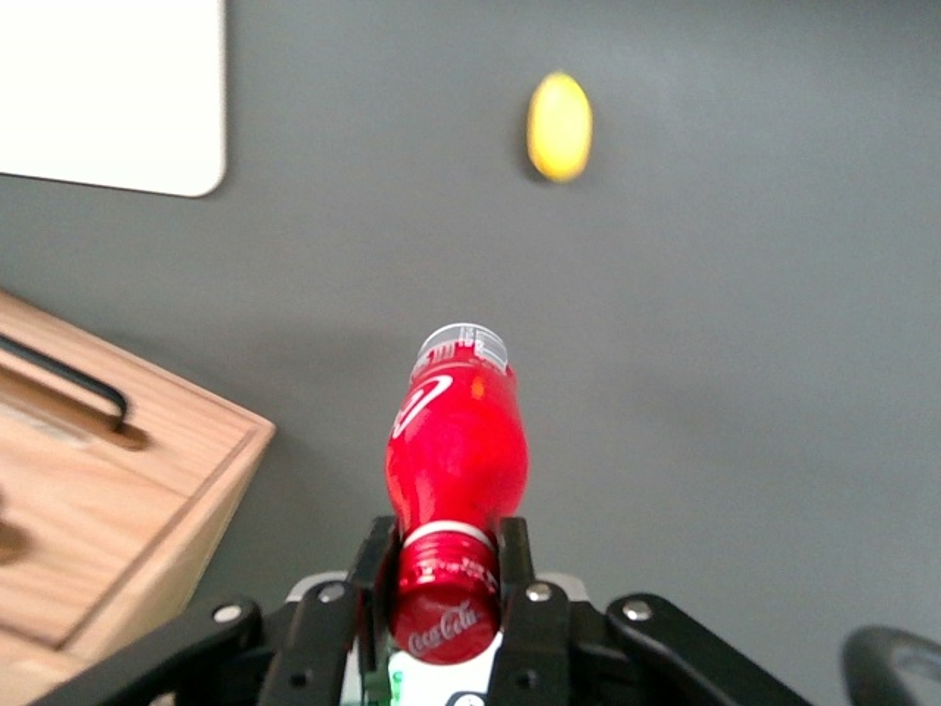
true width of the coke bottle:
4.1 centimetres
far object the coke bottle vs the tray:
the tray
